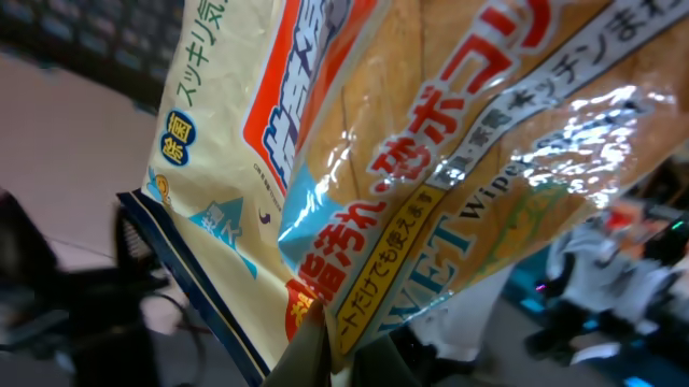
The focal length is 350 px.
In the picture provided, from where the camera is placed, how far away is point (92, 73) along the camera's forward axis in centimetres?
37.4

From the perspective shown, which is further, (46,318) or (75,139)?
(75,139)

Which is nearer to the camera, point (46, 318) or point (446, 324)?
point (46, 318)

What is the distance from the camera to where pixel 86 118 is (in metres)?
0.739

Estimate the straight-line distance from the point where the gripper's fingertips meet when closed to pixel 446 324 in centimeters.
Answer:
29.6

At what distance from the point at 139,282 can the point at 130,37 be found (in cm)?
26.5

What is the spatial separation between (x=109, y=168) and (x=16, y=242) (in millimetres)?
623

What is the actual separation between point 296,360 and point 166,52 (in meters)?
0.420

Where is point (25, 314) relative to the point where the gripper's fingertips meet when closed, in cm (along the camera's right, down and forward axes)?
(-21.2, 4.7, 13.7)

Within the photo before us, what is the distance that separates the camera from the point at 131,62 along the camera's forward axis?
1.252 feet

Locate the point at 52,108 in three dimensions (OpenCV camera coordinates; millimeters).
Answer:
(-601, -175, 718)

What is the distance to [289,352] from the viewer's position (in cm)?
6.6

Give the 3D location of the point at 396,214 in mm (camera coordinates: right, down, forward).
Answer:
(13, 5, 82)

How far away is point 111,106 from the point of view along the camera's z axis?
741mm

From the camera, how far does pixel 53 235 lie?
79.5 centimetres

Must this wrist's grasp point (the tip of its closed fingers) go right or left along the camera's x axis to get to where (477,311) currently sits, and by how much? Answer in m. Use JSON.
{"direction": "right", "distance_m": 0.140}

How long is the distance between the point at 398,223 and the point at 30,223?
29.4 cm

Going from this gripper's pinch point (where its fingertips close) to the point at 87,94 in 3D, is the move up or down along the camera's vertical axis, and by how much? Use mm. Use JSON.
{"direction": "up", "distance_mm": 240}

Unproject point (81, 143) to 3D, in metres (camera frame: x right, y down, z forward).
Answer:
(-0.566, -0.106, 0.752)

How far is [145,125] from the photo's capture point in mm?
760

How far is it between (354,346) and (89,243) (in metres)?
0.954

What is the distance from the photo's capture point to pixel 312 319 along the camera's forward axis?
0.079 meters

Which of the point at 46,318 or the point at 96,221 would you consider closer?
the point at 46,318

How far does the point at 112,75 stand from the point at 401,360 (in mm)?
440

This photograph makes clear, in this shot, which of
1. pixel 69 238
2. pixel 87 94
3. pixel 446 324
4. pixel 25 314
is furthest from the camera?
pixel 69 238

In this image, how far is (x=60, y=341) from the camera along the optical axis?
0.245 meters

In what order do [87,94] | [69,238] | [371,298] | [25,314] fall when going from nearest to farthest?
[371,298], [25,314], [87,94], [69,238]
